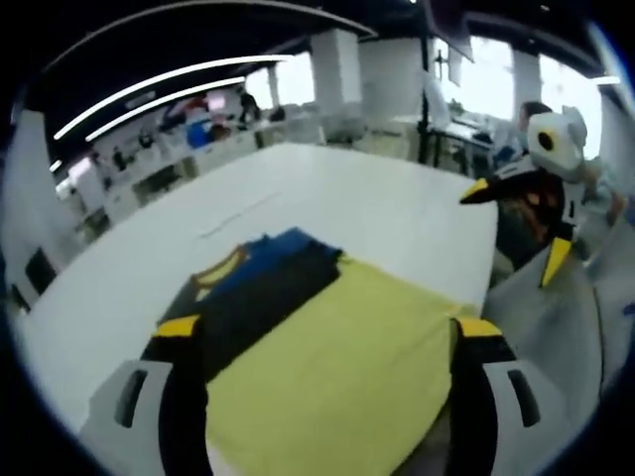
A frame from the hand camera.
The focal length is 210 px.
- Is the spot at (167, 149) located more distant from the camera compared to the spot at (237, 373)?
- Yes.
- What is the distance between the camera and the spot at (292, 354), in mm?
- 234 mm.
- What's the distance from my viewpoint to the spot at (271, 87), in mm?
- 4787 mm.
